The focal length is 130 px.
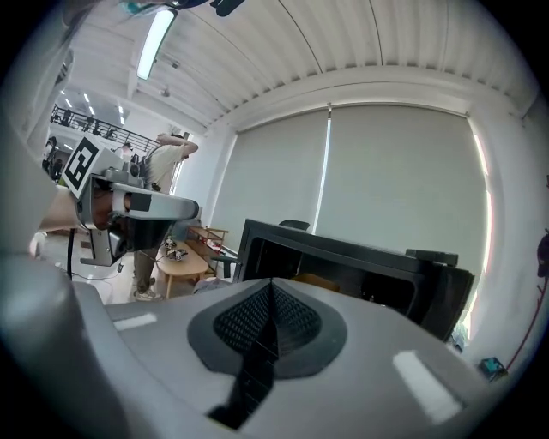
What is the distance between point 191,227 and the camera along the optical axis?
5.962 feet

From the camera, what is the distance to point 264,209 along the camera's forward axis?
158.4 centimetres

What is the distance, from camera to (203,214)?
81.12 inches

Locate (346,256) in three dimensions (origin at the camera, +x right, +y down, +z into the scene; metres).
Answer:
(0.116, 0.064, 0.188)

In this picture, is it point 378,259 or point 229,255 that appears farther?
point 229,255

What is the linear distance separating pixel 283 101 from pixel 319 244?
1971mm

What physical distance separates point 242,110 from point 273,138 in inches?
32.87

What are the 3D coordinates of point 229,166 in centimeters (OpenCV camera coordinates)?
(-76.7, -87.8, 212.7)

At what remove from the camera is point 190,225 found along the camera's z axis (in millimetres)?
1867

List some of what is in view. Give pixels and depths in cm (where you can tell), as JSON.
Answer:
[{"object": "container", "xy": [313, 280]}, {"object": "open fridge", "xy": [359, 261], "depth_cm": 17.6}]

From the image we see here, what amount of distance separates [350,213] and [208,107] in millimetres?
2913

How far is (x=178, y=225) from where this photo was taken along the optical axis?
172.3cm

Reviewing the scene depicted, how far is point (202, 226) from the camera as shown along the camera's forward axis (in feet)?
6.760

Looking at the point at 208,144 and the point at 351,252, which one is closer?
the point at 351,252

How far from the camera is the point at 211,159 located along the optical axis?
2194mm

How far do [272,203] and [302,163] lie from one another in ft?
1.905

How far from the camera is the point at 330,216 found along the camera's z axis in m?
1.160

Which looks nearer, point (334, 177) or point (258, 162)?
point (334, 177)
